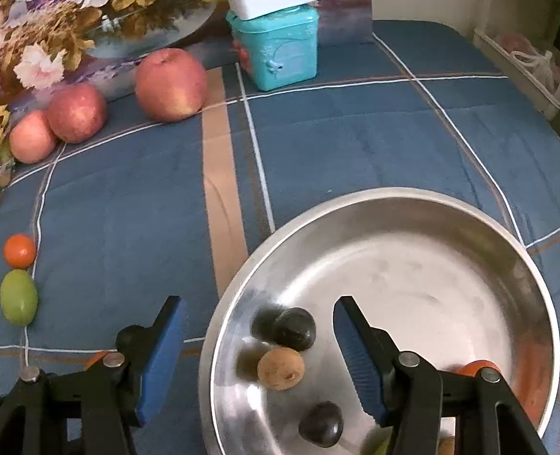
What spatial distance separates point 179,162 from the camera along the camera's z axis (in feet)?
0.82

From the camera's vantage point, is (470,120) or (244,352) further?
(470,120)

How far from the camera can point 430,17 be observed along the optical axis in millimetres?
374

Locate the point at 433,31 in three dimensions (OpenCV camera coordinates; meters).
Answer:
(0.261, -0.321, 0.365)

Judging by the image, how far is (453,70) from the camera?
30.5 cm

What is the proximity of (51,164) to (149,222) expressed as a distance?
0.20 metres

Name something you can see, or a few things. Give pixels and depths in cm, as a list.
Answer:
- teal tin [277,45]: 25.0 cm
- brown fruit [281,368]: 15.3 cm
- steel bowl [404,203]: 18.7 cm

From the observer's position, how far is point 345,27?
0.32 meters

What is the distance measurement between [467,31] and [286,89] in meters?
0.43

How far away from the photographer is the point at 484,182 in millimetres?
221

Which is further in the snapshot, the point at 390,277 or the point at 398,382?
the point at 390,277

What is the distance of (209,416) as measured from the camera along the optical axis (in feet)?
0.43

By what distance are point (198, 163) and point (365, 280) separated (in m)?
0.17

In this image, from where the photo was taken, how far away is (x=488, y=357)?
0.16m

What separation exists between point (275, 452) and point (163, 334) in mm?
124

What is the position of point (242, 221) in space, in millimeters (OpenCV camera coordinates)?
(-27, -5, 217)

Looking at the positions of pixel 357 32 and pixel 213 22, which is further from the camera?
pixel 357 32

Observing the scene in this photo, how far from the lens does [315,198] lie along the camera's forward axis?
0.22 meters
